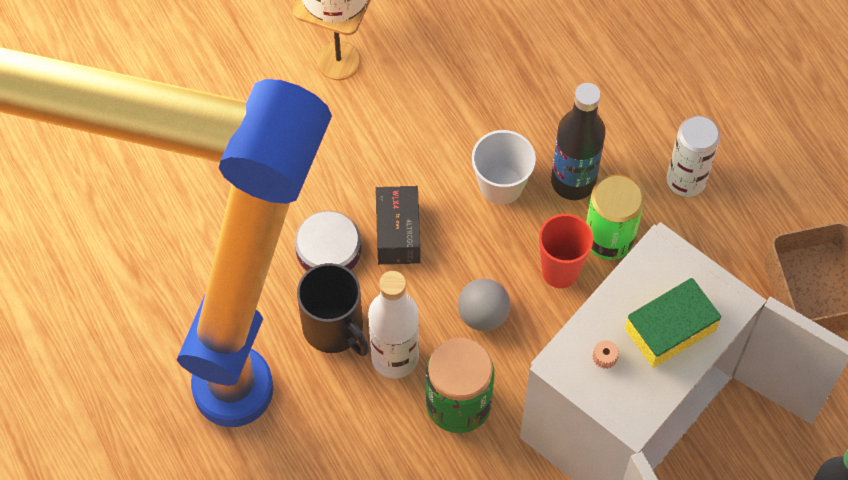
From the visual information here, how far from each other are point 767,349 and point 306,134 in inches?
31.81

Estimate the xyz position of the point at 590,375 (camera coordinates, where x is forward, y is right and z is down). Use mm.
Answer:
(2095, 187, 152)

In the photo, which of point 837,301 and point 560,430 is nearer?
point 560,430

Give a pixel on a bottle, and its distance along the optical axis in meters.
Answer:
[579, 146], 2.320 meters

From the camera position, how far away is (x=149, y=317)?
238.0 centimetres

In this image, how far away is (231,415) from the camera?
7.503 feet

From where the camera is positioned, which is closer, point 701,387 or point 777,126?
point 701,387

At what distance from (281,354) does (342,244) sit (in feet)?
0.527

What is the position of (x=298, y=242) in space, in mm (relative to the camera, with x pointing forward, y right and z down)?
(2386, -161, 3)

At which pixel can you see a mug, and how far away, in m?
[331,309], 2.380 m

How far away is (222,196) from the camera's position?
2452mm

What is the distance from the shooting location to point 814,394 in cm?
224.2

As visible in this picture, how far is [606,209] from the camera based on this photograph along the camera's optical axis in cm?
230.9

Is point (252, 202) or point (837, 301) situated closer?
point (252, 202)

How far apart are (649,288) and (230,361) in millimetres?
488

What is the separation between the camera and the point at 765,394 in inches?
91.57

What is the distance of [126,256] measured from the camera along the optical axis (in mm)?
2416

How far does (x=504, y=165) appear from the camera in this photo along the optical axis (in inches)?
97.04

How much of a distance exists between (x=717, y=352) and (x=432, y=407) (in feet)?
1.211
